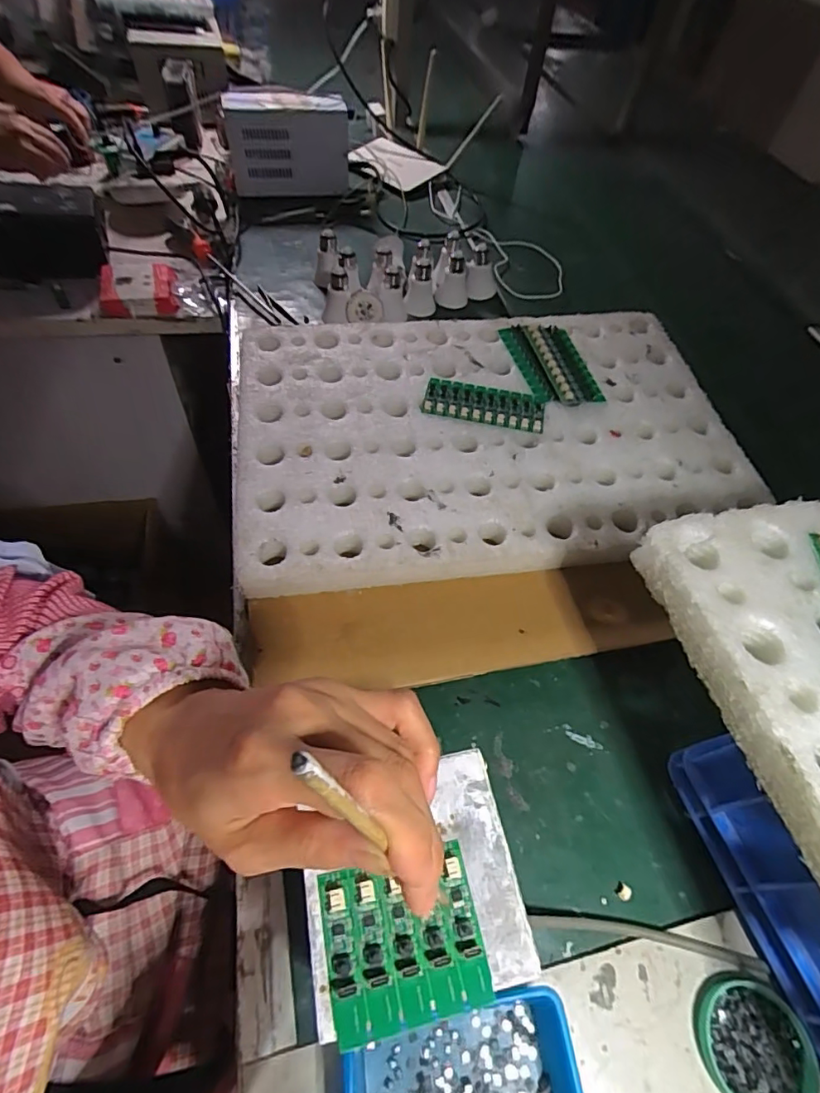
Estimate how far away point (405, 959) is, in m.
0.230
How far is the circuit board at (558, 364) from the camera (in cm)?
63.9
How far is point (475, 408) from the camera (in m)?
0.596
